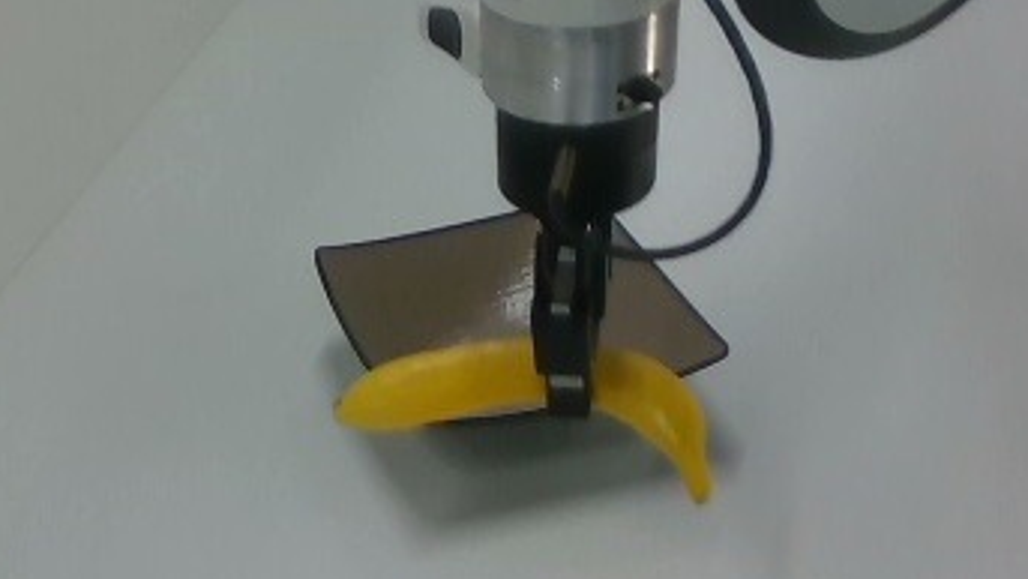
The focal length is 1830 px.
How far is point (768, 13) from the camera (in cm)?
70.8
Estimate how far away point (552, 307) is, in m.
0.84
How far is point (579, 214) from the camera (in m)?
0.84
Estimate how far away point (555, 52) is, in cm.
78.9
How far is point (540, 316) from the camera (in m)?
0.85
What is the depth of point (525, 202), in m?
0.85
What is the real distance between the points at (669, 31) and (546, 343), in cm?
15.7
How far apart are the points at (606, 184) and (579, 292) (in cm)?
6.6
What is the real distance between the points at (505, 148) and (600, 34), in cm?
8.5
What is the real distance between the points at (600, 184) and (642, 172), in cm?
2.3
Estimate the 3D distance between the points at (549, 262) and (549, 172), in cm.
4.6
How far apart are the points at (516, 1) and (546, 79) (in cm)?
3.7
